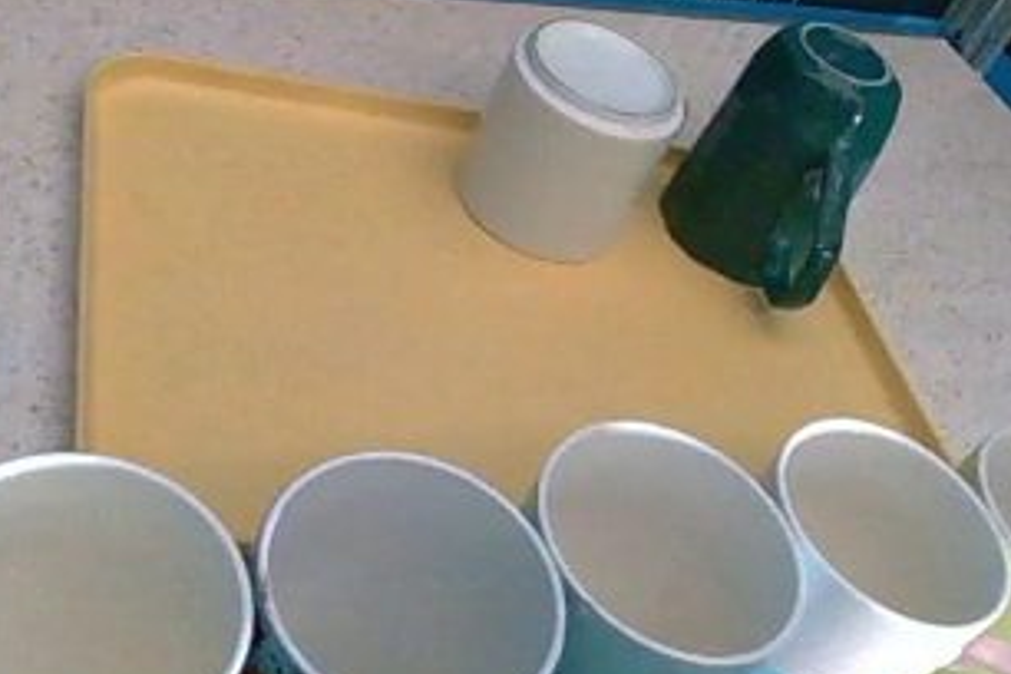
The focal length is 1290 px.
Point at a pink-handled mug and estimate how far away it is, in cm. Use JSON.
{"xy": [897, 550], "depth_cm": 43.6}
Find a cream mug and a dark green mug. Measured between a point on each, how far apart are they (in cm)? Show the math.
Cream mug: pixel (566, 143), depth ≈ 55.4 cm
Dark green mug: pixel (784, 160), depth ≈ 59.0 cm
Offset across the image ≈ 10.4 cm
Depth offset = 59.0 - 55.4 = 3.6 cm
Straight-line distance = √(offset across the image² + depth offset²) = √(10.4² + 3.6²) = 11.0 cm
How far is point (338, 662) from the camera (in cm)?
39.6
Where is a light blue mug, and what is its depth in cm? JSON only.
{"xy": [669, 566], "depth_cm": 41.1}
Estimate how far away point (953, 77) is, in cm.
89.9
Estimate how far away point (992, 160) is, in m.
0.827
